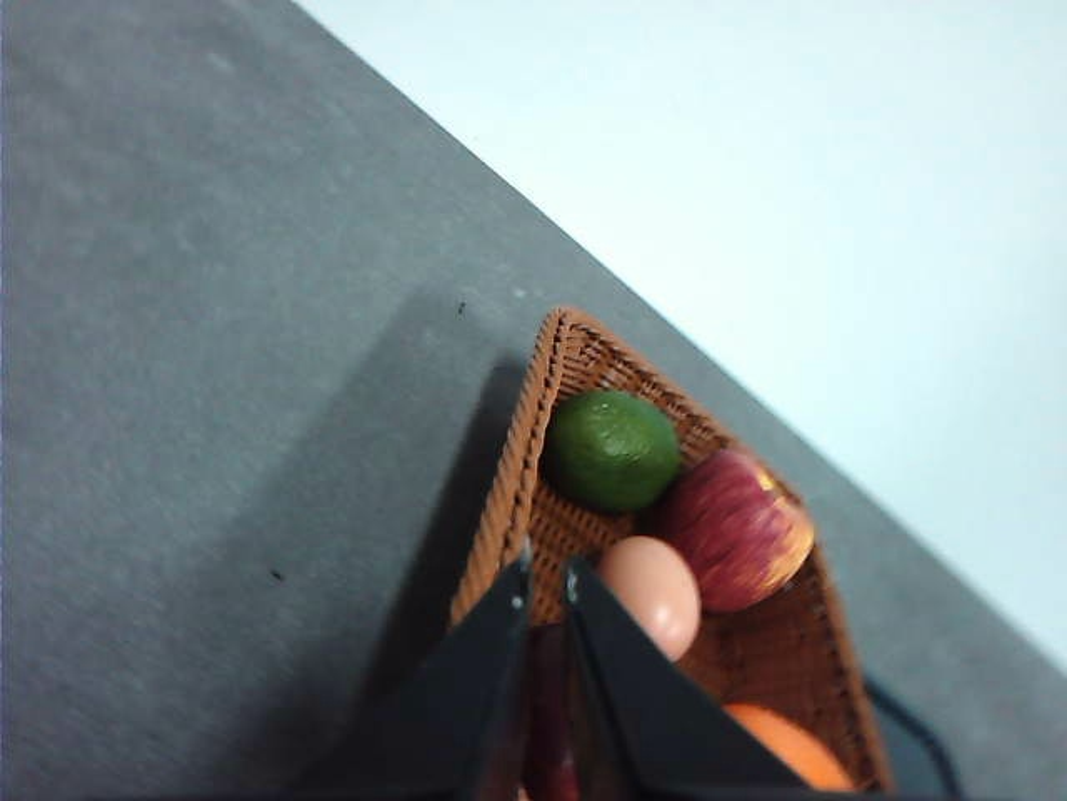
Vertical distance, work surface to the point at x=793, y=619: 2 inches
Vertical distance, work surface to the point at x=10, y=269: 0 inches
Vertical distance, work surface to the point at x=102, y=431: 0 inches
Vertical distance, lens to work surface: 8 inches
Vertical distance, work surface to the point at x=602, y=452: 2 inches
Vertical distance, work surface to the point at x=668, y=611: 2 inches
